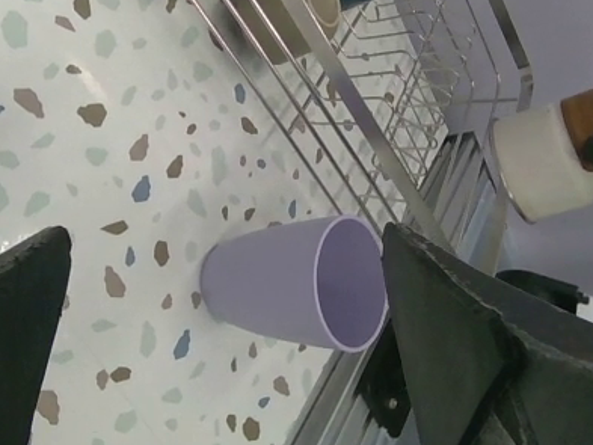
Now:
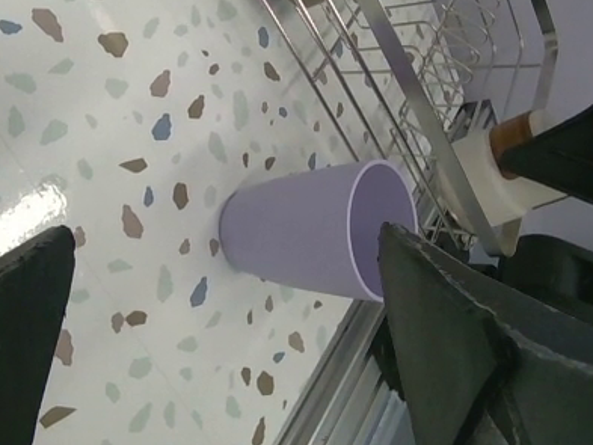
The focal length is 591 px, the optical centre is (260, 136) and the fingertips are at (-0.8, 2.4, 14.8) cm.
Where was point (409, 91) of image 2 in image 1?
[376, 143]
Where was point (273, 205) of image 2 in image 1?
[249, 260]
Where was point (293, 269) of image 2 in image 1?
[271, 320]
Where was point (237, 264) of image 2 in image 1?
[219, 315]
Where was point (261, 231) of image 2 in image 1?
[239, 285]
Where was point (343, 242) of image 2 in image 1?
[312, 298]
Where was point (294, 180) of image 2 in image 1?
[269, 235]
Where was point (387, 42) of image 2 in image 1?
[350, 99]
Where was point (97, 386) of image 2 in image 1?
[83, 443]
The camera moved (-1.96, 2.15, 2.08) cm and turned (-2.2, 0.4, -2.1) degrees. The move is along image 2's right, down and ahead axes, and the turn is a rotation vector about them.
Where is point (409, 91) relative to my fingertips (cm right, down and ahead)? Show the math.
In image 1: (376, 143)
Lens distortion: small
With the camera's turn undone = (376, 143) rotated by (2.2, -0.4, 2.1) degrees = (372, 124)
Disparity in x = 372 − 409 = -37 px
Pixels from centre = 372 − 260 = 112 px
Depth = (focal length × move right − pixels from centre × move ahead) / disparity = (591 × (-1.96) − 112 × 2.08) / (-37) = (-1158.36 − 232.96) / (-37) = -1391.32 / (-37) = 37.6 cm
Right of the camera = (x − centre x) × depth / focal length = (409 − 260) × 37.6 / 591 = 9.5 cm
Down from the camera = (y − centre y) × depth / focal length = (91 − 136) × 37.6 / 591 = -2.9 cm
From the fingertips = (right, down, depth) − fingertips = (9.5, -2.9, 37.6) − (-0.8, 2.4, 14.8) = (10.3, -5.3, 22.8) cm
Is that point where the fingertips would close? no
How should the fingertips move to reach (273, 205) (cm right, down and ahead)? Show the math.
In image 1: (249, 260)
Lens distortion: small
With the camera's turn undone = (249, 260) rotated by (2.2, -0.4, 2.1) degrees = (241, 236)
Disparity in x = 241 − 273 = -32 px
Pixels from centre = 241 − 260 = -19 px
Depth = (focal length × move right − pixels from centre × move ahead) / disparity = (591 × (-1.96) − (-19) × 2.08) / (-32) = (-1158.36 − (-39.52)) / (-32) = -1118.84 / (-32) = 35.0 cm
Right of the camera = (x − centre x) × depth / focal length = (273 − 260) × 35.0 / 591 = 0.8 cm
Down from the camera = (y − centre y) × depth / focal length = (205 − 136) × 35.0 / 591 = 4.1 cm
From the fingertips = (right, down, depth) − fingertips = (0.8, 4.1, 35.0) − (-0.8, 2.4, 14.8) = (1.6, 1.7, 20.2) cm
Is that point where the fingertips would close? no
